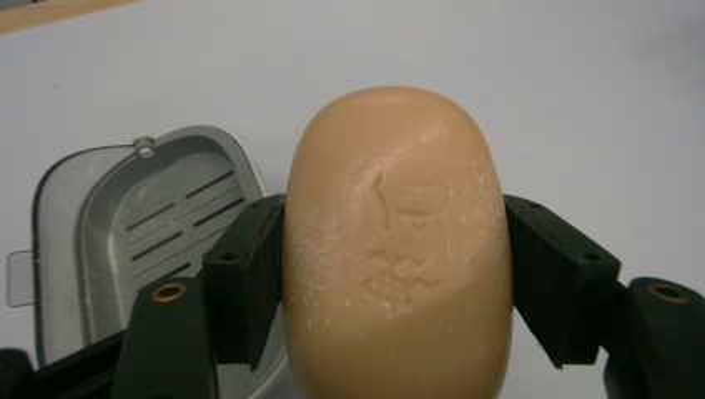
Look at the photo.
The distance from the camera to point <80, 110> is 24.1 centimeters.
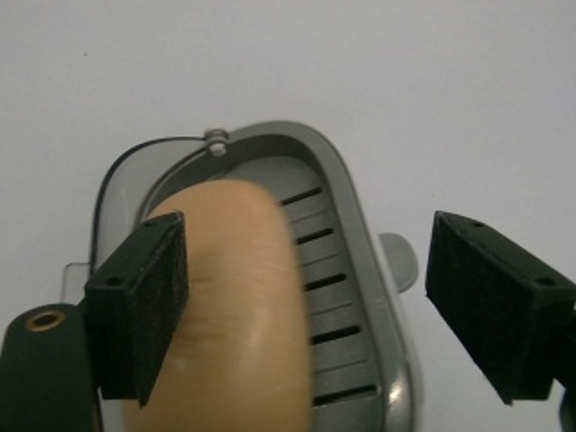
The distance from the camera to point <348, 35> is 26.7 centimeters.
